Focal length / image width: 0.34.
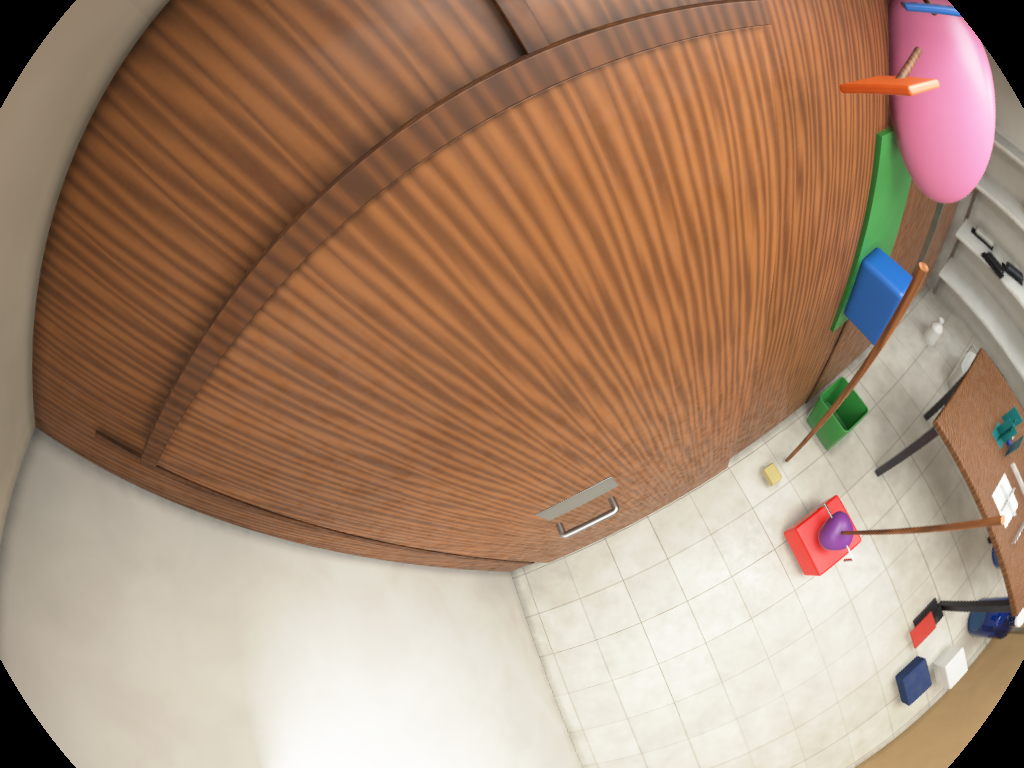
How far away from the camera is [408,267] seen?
38.3 centimetres

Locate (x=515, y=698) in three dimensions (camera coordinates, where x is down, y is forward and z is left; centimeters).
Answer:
(167.5, 133.6, -1.9)

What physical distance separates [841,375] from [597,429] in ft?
7.294

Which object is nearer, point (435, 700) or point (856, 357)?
point (435, 700)

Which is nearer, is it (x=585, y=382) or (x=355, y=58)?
(x=355, y=58)

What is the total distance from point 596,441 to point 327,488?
659mm

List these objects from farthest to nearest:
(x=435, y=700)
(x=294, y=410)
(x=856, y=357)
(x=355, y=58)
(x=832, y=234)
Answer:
(x=856, y=357) > (x=435, y=700) > (x=832, y=234) > (x=294, y=410) > (x=355, y=58)

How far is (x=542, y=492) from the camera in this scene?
102.6 centimetres

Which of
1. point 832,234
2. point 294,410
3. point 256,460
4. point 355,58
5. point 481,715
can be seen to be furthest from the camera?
point 481,715

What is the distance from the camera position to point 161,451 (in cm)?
42.4

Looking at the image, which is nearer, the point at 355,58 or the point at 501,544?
the point at 355,58

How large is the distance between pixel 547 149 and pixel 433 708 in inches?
66.67

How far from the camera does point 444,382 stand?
546 mm

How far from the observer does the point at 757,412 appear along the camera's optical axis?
1.396 meters

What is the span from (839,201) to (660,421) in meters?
0.817

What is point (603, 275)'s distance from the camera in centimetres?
47.9

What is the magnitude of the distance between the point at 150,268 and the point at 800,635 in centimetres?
277.3

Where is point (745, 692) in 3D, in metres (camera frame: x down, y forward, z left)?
(1.750, 1.105, -1.324)

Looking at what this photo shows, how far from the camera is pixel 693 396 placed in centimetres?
87.4

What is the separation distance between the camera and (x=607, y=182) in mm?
368

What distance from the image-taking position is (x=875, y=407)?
1425 mm

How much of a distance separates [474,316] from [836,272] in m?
1.183

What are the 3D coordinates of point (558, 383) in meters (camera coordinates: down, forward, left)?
(-0.001, 0.638, -0.085)
